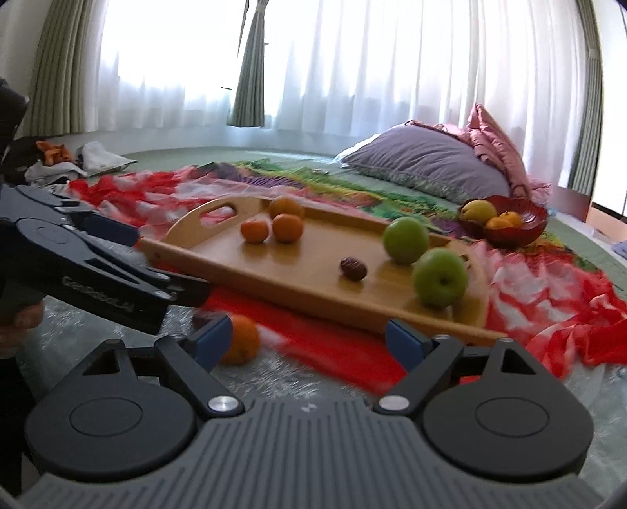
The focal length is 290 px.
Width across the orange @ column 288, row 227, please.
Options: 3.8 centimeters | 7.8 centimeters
3.8 centimeters
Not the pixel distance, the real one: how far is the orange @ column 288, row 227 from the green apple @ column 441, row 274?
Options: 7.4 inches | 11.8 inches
7.4 inches
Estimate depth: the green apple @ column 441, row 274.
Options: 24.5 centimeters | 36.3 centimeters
24.5 centimeters
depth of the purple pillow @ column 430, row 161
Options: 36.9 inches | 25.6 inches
36.9 inches
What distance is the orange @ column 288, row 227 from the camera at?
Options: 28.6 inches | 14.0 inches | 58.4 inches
14.0 inches
